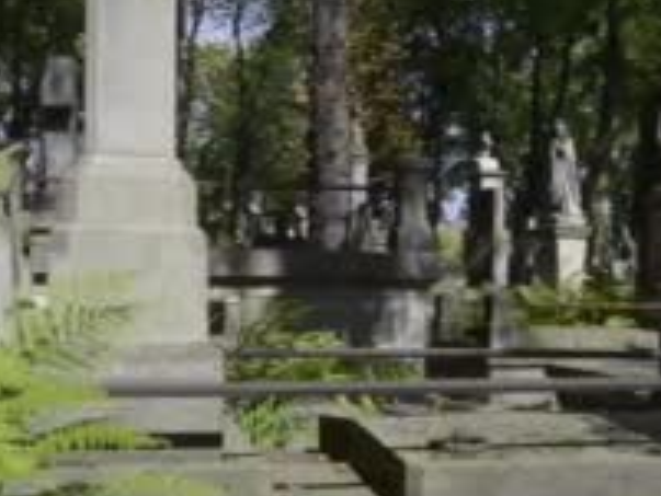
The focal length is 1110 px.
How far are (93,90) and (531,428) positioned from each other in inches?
108

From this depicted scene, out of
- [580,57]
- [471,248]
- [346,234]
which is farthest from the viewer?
[580,57]

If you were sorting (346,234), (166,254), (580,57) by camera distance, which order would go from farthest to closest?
1. (580,57)
2. (346,234)
3. (166,254)

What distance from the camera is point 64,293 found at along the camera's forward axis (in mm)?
2781

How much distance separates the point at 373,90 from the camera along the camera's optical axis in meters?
34.6

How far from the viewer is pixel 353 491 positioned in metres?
4.40

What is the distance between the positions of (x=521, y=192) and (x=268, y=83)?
1269 cm

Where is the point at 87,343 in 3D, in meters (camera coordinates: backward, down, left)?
(-2.67, 0.23, 0.59)

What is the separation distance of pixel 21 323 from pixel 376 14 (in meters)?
31.9

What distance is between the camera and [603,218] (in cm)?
3429

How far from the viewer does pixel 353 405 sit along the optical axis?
743 cm

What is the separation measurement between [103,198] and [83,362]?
292 cm

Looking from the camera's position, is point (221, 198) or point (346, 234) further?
point (221, 198)

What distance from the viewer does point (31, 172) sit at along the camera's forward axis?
59.4ft

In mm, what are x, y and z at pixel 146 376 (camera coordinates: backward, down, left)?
(-5049, 588, 846)

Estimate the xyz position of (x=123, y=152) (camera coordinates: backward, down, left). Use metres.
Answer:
(-5.55, -0.47, 1.04)

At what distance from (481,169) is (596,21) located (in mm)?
9045

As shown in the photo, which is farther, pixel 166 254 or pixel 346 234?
pixel 346 234

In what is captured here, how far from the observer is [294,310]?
11.0 meters

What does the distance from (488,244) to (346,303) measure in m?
8.30

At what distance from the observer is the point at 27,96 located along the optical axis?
3571 cm

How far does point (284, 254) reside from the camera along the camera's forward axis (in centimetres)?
1217

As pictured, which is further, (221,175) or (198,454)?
(221,175)
